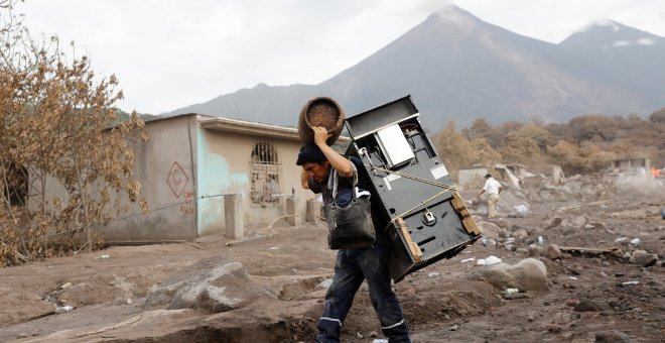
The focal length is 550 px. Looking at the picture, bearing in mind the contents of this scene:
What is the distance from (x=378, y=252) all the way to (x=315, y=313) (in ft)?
4.53

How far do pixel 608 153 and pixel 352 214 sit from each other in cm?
5569

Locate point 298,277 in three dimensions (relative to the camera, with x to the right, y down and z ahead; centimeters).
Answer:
(-38, 121, 627)

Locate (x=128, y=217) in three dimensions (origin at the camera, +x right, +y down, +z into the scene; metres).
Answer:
(-4.86, 1.09, 13.18)

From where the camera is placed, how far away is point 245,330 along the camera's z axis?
13.3 feet

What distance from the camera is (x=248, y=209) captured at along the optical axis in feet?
45.3

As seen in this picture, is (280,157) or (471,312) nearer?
(471,312)

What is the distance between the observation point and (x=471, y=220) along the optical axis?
3.70 meters

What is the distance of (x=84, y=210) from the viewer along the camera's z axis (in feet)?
39.5

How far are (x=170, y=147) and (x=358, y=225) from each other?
1059cm

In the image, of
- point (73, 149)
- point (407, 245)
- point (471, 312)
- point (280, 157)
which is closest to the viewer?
point (407, 245)

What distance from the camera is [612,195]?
30969mm

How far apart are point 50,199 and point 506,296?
12.5m

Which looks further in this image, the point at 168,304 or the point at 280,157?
the point at 280,157

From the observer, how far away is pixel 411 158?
12.4 feet

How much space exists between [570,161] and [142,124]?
166 feet

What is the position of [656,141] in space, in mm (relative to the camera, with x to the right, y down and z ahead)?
(39142, -3592, 66812)

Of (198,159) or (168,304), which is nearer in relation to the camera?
(168,304)

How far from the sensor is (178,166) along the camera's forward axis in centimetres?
1284

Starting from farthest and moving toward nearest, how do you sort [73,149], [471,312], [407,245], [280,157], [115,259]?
[280,157] > [73,149] > [115,259] > [471,312] > [407,245]

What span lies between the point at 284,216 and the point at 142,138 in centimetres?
383

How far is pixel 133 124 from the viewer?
41.0 ft

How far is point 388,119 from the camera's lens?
149 inches
